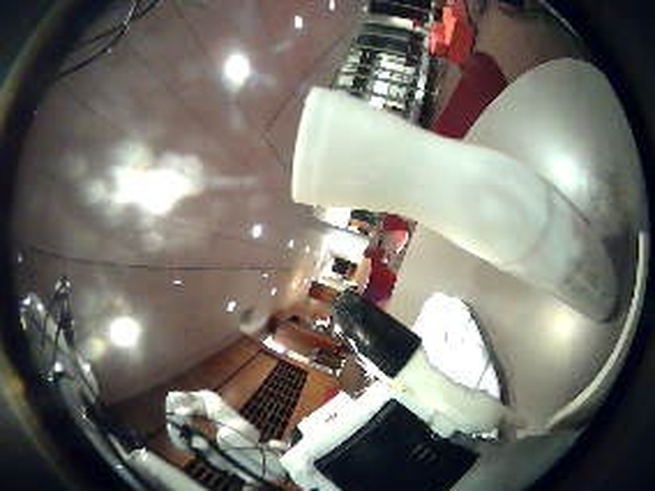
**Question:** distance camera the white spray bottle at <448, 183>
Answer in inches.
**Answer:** Somewhere near 1.9 in.

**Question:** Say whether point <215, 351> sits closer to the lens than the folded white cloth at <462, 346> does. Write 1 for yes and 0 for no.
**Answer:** 0

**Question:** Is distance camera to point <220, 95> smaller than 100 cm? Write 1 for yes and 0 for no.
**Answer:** 0

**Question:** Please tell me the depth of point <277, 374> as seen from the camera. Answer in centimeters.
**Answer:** 333.2 cm or so.

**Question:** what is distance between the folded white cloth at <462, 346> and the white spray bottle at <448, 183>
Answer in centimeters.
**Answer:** Just about 28.2 cm.

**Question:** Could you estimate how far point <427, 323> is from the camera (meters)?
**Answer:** Around 0.318 m.

